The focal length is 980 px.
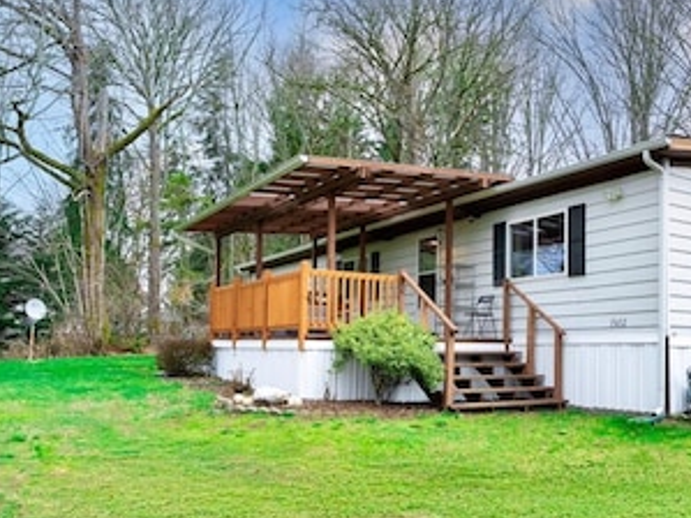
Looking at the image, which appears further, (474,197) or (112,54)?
(112,54)

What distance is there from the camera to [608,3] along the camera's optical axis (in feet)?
77.8

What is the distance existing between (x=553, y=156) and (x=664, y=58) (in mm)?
5475

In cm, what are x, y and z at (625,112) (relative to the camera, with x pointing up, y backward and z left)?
(375, -2436, -717)

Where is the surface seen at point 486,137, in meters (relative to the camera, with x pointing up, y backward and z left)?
(3.38, -27.04, -3.94)

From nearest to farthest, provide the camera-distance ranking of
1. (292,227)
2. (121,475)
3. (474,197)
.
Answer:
(121,475) < (474,197) < (292,227)

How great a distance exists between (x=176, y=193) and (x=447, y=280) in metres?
16.3

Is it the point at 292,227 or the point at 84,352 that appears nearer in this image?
the point at 292,227

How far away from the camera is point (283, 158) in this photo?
29618 millimetres

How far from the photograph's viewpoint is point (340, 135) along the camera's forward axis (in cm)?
2807

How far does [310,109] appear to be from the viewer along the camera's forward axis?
2848cm

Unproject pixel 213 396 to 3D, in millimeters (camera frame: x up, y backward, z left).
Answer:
(-1813, -13687, 1716)

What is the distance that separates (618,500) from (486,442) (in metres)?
2.88

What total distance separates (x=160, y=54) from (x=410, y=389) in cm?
1557

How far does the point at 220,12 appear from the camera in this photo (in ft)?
86.9

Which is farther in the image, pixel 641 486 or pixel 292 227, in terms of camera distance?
pixel 292 227

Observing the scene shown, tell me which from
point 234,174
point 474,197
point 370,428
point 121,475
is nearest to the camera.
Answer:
point 121,475

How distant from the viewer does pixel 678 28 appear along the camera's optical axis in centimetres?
2250

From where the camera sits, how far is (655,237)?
11.4 m

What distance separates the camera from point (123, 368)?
60.8 feet

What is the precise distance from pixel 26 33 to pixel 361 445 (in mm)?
17924

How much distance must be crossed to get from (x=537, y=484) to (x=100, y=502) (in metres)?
3.25

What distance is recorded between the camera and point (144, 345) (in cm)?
2503
